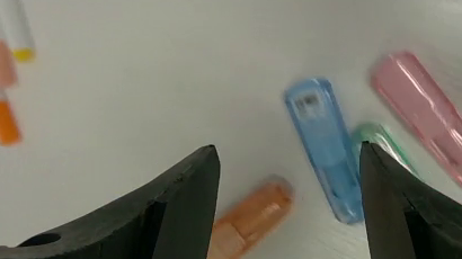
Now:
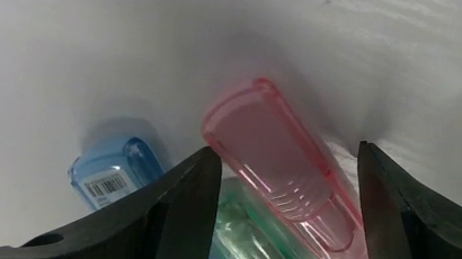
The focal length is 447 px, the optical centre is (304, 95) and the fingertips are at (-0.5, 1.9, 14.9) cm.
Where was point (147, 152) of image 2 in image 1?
[330, 86]
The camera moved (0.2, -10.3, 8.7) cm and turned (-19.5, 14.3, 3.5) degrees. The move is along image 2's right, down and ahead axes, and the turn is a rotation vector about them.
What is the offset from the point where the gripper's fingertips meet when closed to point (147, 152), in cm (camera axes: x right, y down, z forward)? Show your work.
Match in image 1: (330, 86)
Lens distortion: small
Without the rotation = (330, 86) rotated by (19.5, -14.3, -3.5) degrees = (208, -74)
Parallax in y = -74 - 152 = -226 px
Pixels from centre = -74 - 95 = -169 px
Depth = (focal length · move down - pixels from centre · move ahead) / parallax = (447 · (-10.3) - (-169) · 8.7) / (-226) = (-4604.1 - (-1470.3)) / (-226) = -3133.8 / (-226) = 13.9 cm
Right of the camera = (x - centre x) · depth / focal length = (147 - 304) · 13.9 / 447 = -4.9 cm
Down from the camera = (y - centre y) · depth / focal length = (152 - 95) · 13.9 / 447 = 1.8 cm
Offset = (right, down, depth) - fingertips = (-4.9, 1.8, 13.9) - (-0.5, 1.9, 14.9) = (-4.4, -0.1, -1.0) cm
Would closing now pinch that exact spot? maybe
